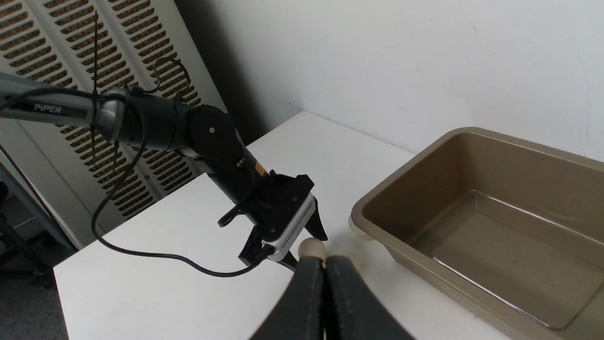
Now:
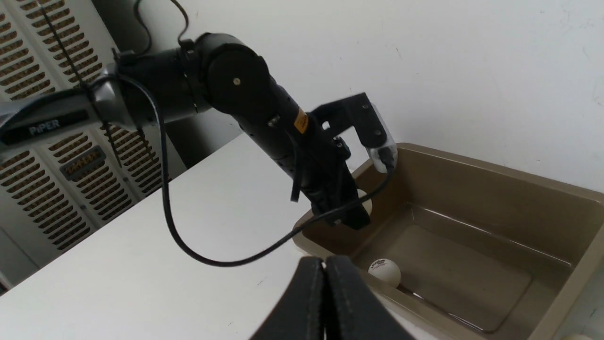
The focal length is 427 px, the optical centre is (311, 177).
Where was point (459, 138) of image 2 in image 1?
[536, 124]
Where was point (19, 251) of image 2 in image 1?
[88, 215]
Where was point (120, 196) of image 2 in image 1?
[182, 168]
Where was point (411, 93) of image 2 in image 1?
[485, 74]
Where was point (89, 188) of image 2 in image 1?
[153, 159]
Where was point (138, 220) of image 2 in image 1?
[200, 192]
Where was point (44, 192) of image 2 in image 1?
[112, 161]
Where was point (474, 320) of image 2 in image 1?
[540, 316]
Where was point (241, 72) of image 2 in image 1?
moved
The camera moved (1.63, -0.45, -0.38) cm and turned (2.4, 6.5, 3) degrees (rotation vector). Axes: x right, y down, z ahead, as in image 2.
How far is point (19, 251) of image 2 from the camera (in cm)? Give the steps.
In image 1: (88, 215)
Lens distortion: small
Corrected for the turn = (88, 215) rotated by (-2.4, -6.5, -3) degrees = (24, 250)
Shift in x = 24 - 19 = 5 px, too small to triangulate
Depth by eye ≈ 110.7 cm
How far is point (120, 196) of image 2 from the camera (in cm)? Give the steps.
In image 1: (182, 168)
Lens distortion: small
Corrected for the turn = (182, 168) rotated by (-2.4, -6.5, -3) degrees = (127, 194)
Shift in x = 127 - 120 = 7 px, too small to triangulate
Depth by eye ≈ 128.3 cm
